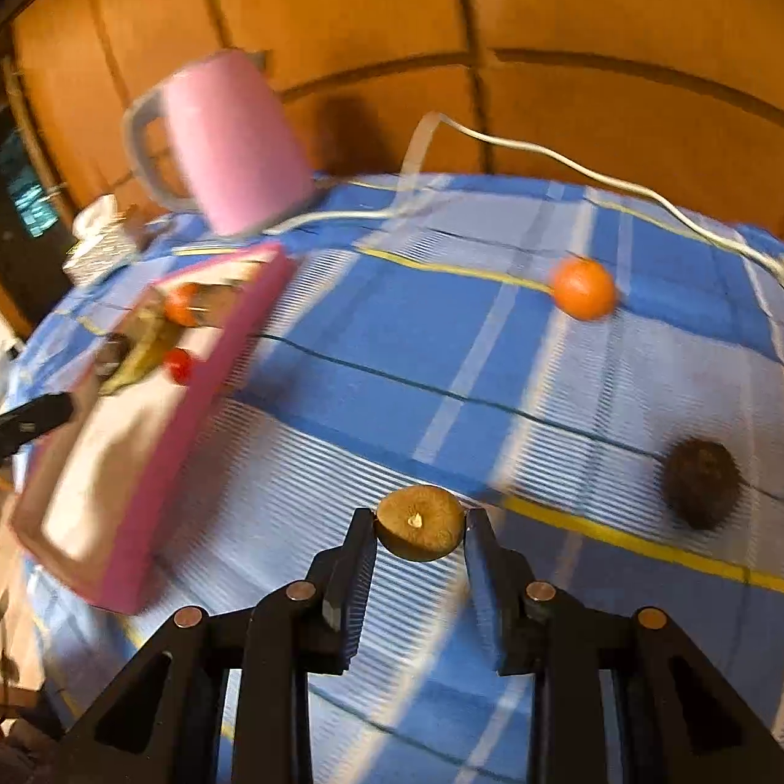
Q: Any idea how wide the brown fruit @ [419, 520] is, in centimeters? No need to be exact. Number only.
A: 3
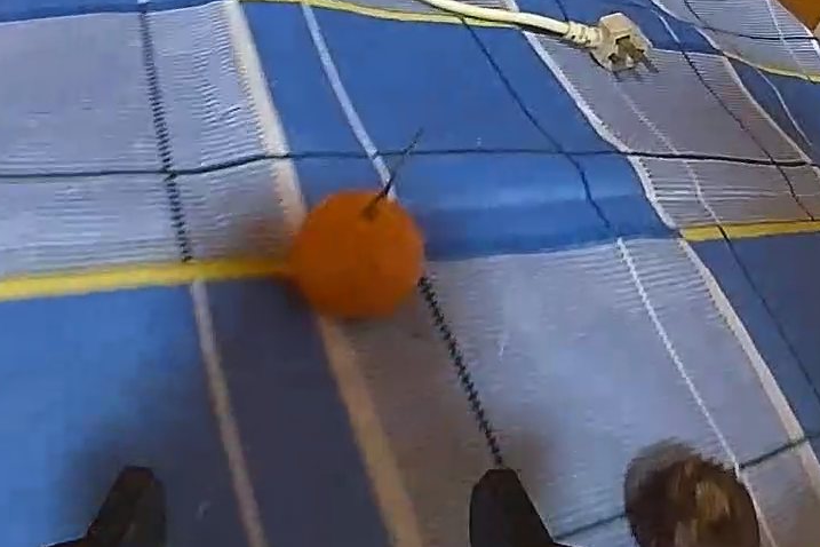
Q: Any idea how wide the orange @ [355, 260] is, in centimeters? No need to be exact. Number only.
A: 4
